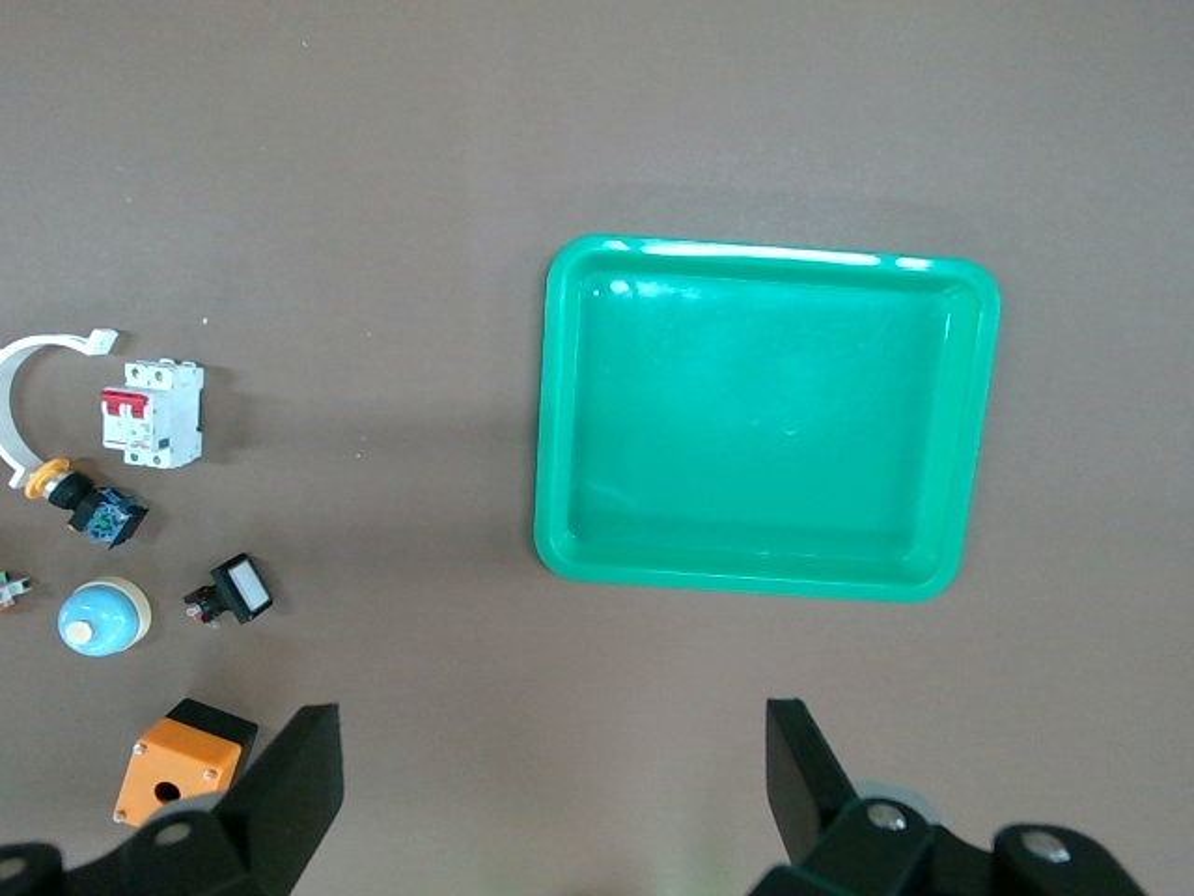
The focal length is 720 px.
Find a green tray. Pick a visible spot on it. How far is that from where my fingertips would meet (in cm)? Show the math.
Where the fingertips would meet: at (553, 714), depth ≈ 16.4 cm
Green tray: at (760, 411), depth ≈ 56.9 cm
Ahead = object depth - fingertip depth = 56.9 - 16.4 = 40.5 cm
Right of the fingertips ≈ 13.6 cm
Down from the fingertips ≈ -9.1 cm
Straight-line distance = sqrt(ahead^2 + right^2 + down^2) = sqrt(40.5^2 + 13.6^2 + (-9.1)^2) = 43.7 cm
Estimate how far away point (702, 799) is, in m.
0.63
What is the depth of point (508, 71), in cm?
52.8
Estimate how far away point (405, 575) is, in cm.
60.1
